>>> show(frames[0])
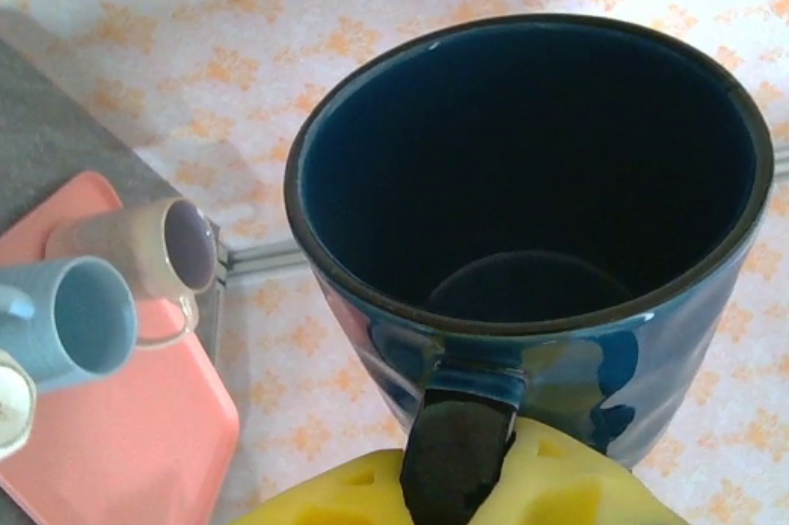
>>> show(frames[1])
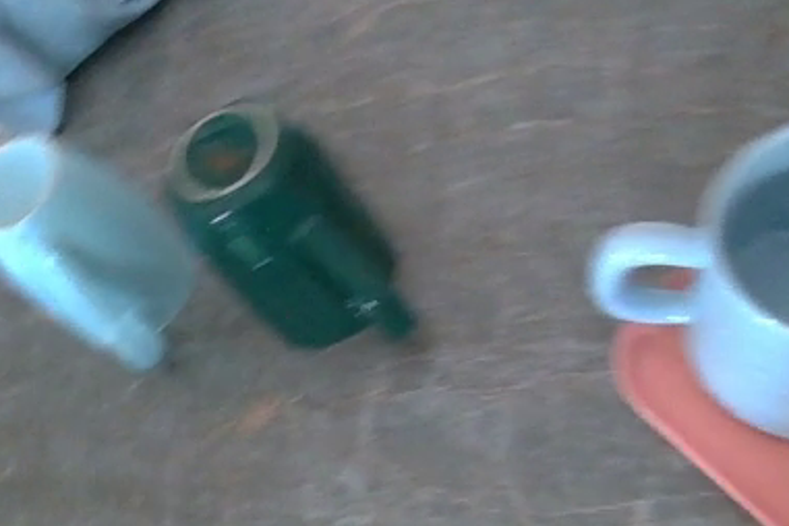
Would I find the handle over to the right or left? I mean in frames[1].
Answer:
right
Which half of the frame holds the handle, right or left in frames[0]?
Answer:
left
